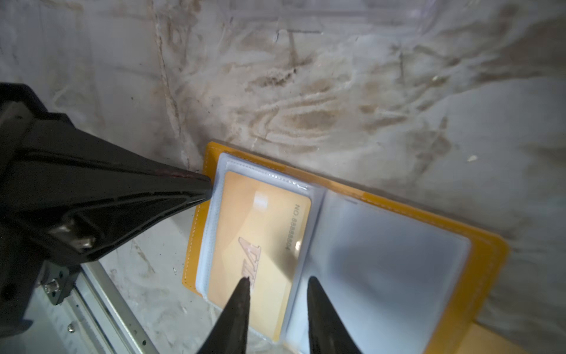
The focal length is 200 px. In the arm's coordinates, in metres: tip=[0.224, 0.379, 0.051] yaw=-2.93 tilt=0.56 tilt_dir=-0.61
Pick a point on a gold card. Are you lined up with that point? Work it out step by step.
Gold card: at (260, 233)
Spot straight below the gripper: (289, 269)
Gap right in the image ≈ -0.017 m
Gap up in the image ≈ 0.017 m
Image right, in the arm's axes = (cos(yaw), sin(yaw)) = (cos(-2.93), sin(-2.93)) = (-0.978, -0.210)
Image up, in the arm's axes = (-sin(yaw), cos(yaw)) = (0.210, -0.978)
Move = gap right · image right + gap up · image up = -0.017 · (-0.978, -0.210) + 0.017 · (0.210, -0.978) = (0.020, -0.013) m
Goal = tip + move = (0.224, 0.379) + (0.020, -0.013) = (0.244, 0.366) m
Distance to move = √(0.020² + (-0.013)²) = 0.024 m
Lined up (within 0.02 m)? 0.024 ≥ 0.02, so no
